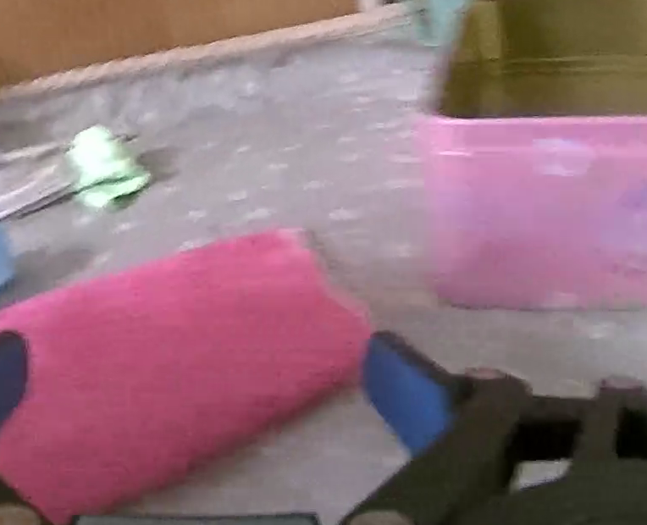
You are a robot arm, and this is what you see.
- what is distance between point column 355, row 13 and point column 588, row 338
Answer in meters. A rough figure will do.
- Estimated: 0.42 meters.
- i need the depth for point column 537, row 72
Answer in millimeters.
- Close to 436 millimeters.
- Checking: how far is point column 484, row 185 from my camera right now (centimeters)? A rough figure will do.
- That's 20 centimeters.
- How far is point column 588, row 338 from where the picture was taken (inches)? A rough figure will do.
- About 8 inches from the camera.
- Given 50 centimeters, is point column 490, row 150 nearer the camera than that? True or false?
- true
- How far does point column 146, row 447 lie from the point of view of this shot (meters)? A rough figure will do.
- 0.17 meters.
